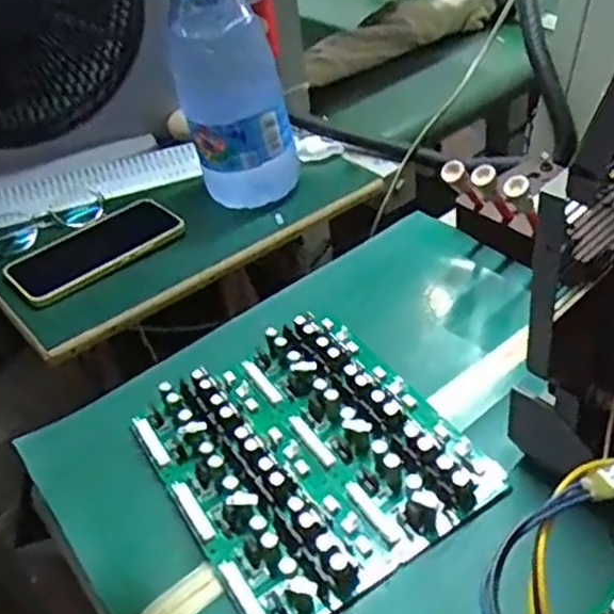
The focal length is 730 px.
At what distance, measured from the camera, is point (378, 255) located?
0.637 metres

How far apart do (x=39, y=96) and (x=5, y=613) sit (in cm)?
87.4

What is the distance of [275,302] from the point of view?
592 millimetres

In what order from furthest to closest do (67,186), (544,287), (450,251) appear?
(67,186)
(450,251)
(544,287)

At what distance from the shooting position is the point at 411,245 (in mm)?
640

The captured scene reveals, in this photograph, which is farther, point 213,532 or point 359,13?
point 359,13

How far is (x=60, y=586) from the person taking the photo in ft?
4.070

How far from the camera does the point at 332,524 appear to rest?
1.418 ft

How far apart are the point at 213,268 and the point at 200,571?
32.0cm

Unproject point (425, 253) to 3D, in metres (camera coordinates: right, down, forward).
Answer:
(0.104, -0.047, 0.632)

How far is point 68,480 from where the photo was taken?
50.8 centimetres

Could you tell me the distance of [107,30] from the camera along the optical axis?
2.766 feet

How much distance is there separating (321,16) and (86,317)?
1.826ft

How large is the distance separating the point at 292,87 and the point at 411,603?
0.652 m

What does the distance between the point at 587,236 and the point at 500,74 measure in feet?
2.176

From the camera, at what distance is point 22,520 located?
3.300ft

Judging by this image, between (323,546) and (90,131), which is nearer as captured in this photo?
(323,546)

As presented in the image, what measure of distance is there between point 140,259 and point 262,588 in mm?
379

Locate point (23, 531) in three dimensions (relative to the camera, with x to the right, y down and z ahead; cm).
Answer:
(-38.1, 30.3, 100.5)

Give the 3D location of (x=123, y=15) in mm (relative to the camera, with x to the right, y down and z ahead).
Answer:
(-212, -337, 841)

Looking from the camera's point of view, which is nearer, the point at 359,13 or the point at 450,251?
the point at 450,251

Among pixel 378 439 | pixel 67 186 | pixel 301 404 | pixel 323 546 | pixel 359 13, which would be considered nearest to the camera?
pixel 323 546

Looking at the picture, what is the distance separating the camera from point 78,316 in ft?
2.106
